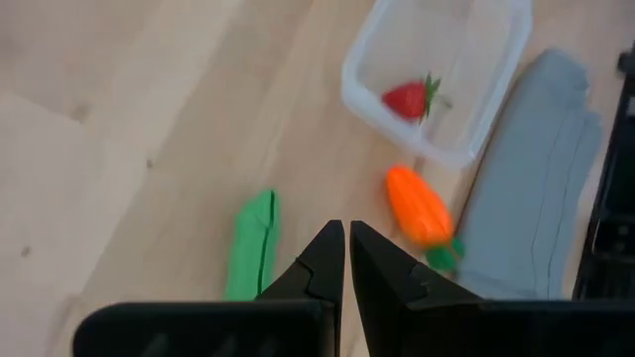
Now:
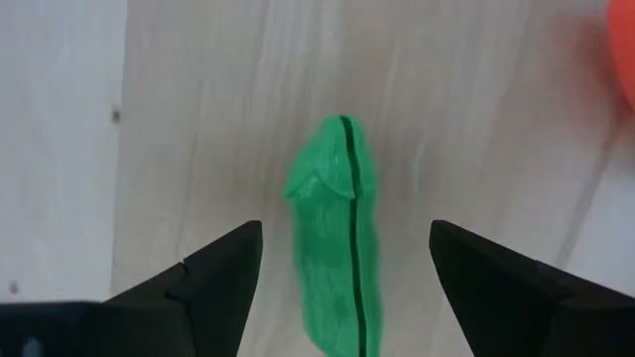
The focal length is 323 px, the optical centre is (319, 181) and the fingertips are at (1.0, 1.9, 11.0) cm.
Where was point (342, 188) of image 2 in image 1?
[265, 221]
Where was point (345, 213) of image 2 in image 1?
[263, 233]
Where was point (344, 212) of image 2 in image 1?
[263, 233]
